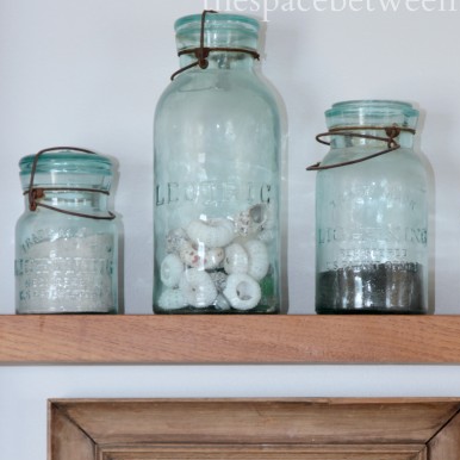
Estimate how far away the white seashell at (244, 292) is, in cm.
156.0
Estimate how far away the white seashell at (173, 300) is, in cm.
157.0
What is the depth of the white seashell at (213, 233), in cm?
155.5
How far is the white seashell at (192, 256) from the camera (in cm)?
155.7
